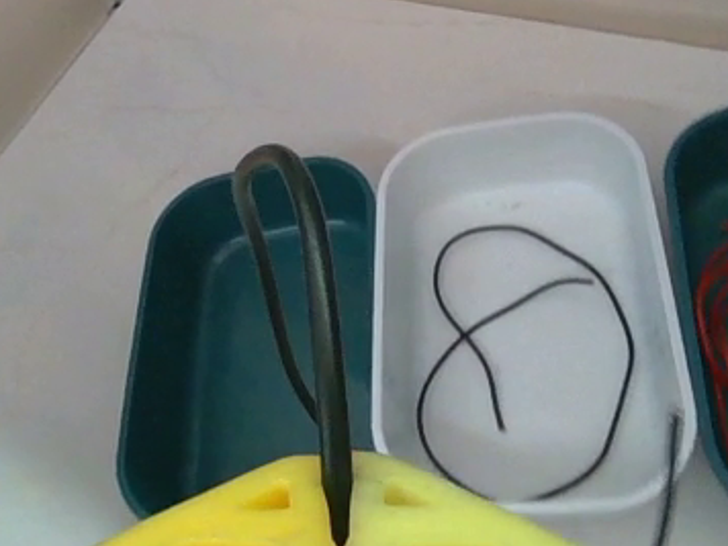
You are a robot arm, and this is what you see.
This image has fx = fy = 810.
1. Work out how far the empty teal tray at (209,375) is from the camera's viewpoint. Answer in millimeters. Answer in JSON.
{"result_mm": 564}
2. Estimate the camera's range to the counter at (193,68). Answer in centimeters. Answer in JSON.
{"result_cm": 72.9}
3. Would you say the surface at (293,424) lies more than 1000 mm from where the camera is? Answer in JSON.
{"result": false}
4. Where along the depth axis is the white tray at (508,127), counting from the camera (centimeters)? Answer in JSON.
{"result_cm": 51.9}
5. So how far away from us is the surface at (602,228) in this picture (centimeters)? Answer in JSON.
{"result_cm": 52.9}
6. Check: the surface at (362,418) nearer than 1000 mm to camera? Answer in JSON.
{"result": true}
